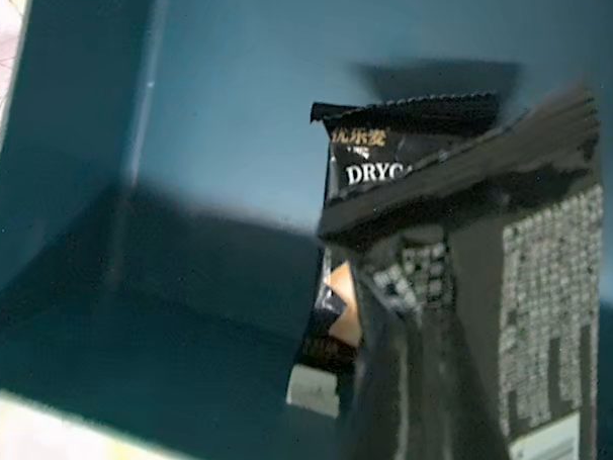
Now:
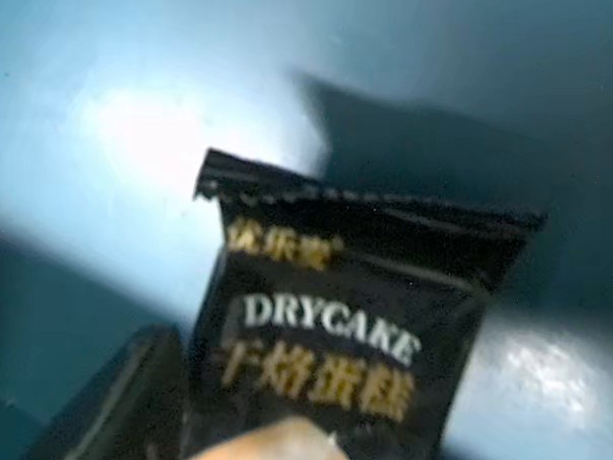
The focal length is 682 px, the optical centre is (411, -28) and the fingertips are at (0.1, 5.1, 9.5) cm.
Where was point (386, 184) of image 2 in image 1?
[413, 97]
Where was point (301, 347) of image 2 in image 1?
[379, 188]
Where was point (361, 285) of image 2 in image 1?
[406, 149]
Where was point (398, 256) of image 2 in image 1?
[424, 132]
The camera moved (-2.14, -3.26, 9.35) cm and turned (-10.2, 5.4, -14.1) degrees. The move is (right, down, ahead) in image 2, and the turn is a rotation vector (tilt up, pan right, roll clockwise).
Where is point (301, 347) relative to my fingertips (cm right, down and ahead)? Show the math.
Match in image 1: (379, 188)
Lens distortion: small
Without the rotation = (379, 188) rotated by (10.2, -5.4, 14.1) degrees = (281, 42)
Shift in y = 42 - 347 = -305 px
Pixels from centre = 42 - (-28) = 70 px
Depth = (focal length * move down - pixels from centre * move ahead) / shift = (682 * (-3.26) - 70 * 9.35) / (-305) = (-2223.32 - 654.5) / (-305) = -2877.82 / (-305) = 9.4 cm
Right of the camera ≈ -1.5 cm
Down from the camera ≈ 4.8 cm
Offset = (right, down, depth) - fingertips = (-1.5, 4.8, 9.4) - (0.1, 5.1, 9.5) = (-1.6, -0.3, -0.1) cm
If I closed now, would that point be between the fingertips? yes
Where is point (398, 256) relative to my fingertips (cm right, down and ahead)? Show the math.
Match in image 1: (424, 132)
Lens distortion: small
Without the rotation = (424, 132) rotated by (10.2, -5.4, 14.1) degrees = (337, 0)
Shift in y = 0 - 256 = -256 px
Pixels from centre = 0 - (-28) = 28 px
Depth = (focal length * move down - pixels from centre * move ahead) / shift = (682 * (-3.26) - 28 * 9.35) / (-256) = (-2223.32 - 261.8) / (-256) = -2485.12 / (-256) = 9.7 cm
Right of the camera ≈ -0.2 cm
Down from the camera ≈ 3.8 cm
Offset = (right, down, depth) - fingertips = (-0.2, 3.8, 9.7) - (0.1, 5.1, 9.5) = (-0.3, -1.3, 0.2) cm
If I closed now, would that point be between the fingertips? maybe
